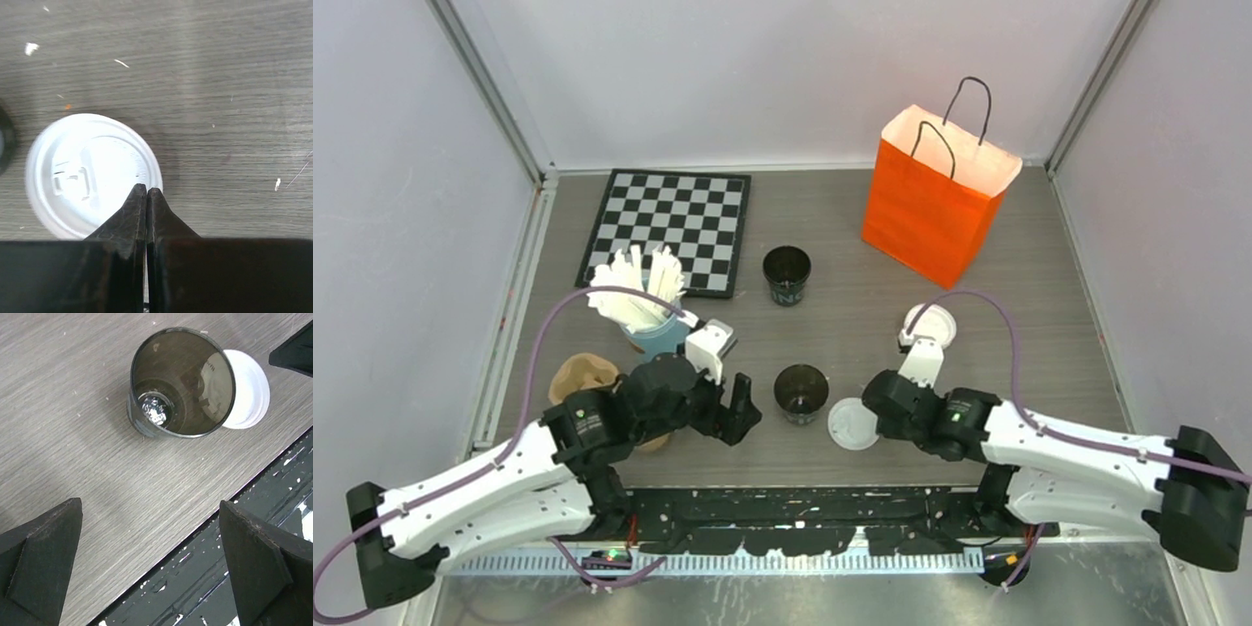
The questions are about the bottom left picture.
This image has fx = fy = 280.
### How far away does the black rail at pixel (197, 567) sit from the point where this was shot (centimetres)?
about 31.5 cm

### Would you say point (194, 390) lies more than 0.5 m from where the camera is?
no

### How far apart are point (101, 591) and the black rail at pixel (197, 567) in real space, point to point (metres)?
about 0.108 m

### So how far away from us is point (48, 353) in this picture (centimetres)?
about 28.3 cm

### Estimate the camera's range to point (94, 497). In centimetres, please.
about 28.8 cm

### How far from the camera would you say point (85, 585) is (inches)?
about 11.0 in

